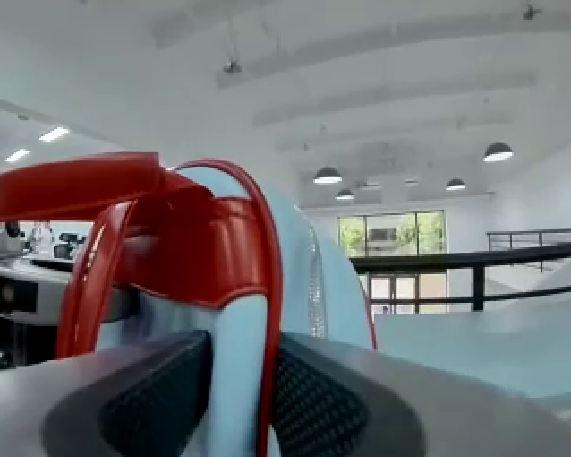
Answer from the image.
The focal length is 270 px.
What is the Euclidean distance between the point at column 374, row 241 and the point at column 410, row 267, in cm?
Around 786.2 cm
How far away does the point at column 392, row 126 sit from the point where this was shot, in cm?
Around 638.1 cm
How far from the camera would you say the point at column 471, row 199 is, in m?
Around 8.003 m
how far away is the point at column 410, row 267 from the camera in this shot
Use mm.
Around 1529 mm
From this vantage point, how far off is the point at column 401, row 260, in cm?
Around 155.0 cm
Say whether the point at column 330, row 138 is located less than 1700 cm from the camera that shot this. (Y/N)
Y
